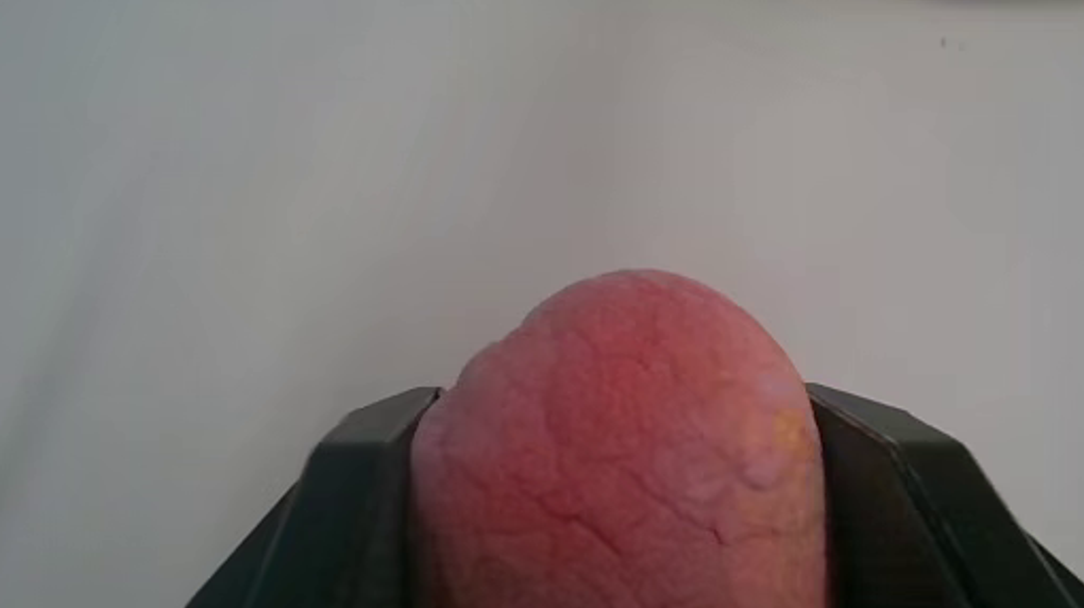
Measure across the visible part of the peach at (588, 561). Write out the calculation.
Actual size ≈ 3.6 cm
Endpoints: (415, 564), (825, 559)
Size in the image = √((825 - 415)² + (564 - 559)²) = 410 px
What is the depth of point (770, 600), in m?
0.069
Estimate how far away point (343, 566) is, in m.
0.060
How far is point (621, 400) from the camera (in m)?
0.073
